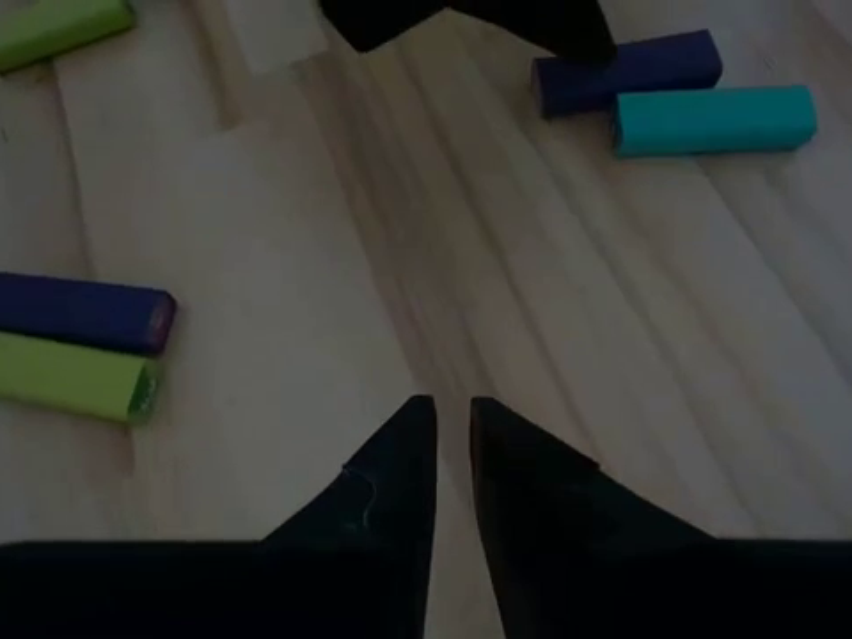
direction to move the yellow-green block at (71, 378) to reach the teal oblong plastic block at (716, 121), left or right: right
Along the image's vertical axis, the teal oblong plastic block at (716, 121) is displaced from the yellow-green block at (71, 378) in this direction: up.
